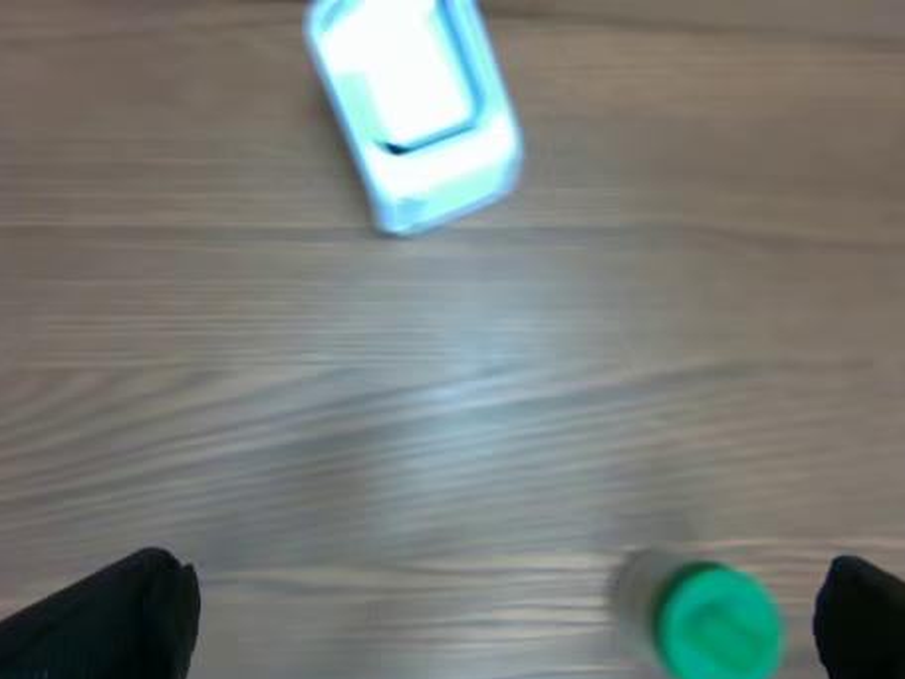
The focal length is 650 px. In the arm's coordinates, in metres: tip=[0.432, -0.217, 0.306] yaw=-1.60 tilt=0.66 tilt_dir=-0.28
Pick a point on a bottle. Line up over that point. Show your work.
Bottle: at (697, 614)
Spot straight below the gripper: (396, 502)
Offset right in the picture ≈ 0.152 m
Offset up in the picture ≈ -0.054 m
Picture right, in the arm's axes = (cos(yaw), sin(yaw)) = (cos(-1.60), sin(-1.60)) = (-0.029, -1.000)
Picture up, in the arm's axes = (-sin(yaw), cos(yaw)) = (1.000, -0.029)
Move = offset right × picture right + offset up × picture up = 0.152 × (-0.029, -1.000) + (-0.054) × (1.000, -0.029) = (-0.058, -0.150) m
New position = tip + move = (0.432, -0.217) + (-0.058, -0.150) = (0.374, -0.367) m
Distance to move = √((-0.058)² + (-0.150)²) = 0.161 m
Lined up to begin with (within 0.02 m)? 0.161 ≥ 0.02, so no
